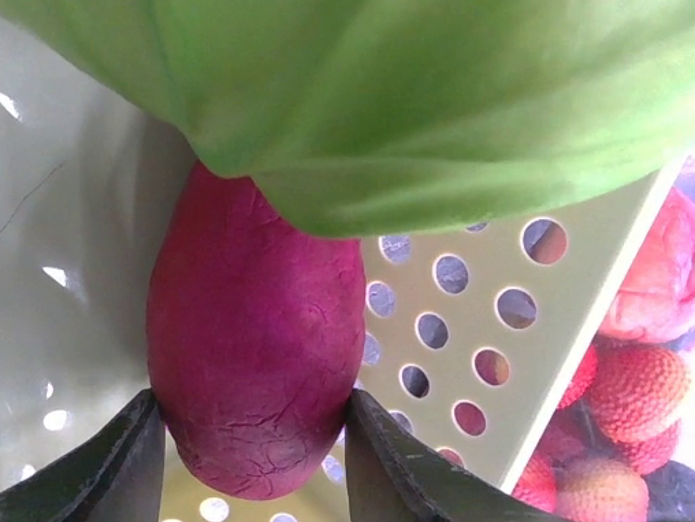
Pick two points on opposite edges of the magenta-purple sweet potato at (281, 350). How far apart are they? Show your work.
Physical span ≈ 4.7 cm
Endpoints: (148, 309), (356, 374)
Apparent span = √((356 - 148)² + (374 - 309)²) = 218 px
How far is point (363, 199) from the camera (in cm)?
7.0
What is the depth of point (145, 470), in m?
0.11
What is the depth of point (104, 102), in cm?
11.3
